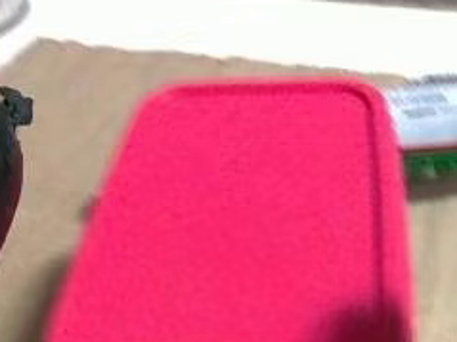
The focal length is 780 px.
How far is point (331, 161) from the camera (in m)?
0.17
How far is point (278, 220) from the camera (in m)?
0.15
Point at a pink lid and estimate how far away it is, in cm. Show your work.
Position in the image: (238, 300)
Endpoints: (77, 260), (410, 260)
Apparent span = 410 - 77 = 333 px
Actual span: about 6.4 cm
Depth = focal length * actual span / apparent span = 780 * 6.4 / 333 = 15.0 cm
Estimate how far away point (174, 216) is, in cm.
16.0
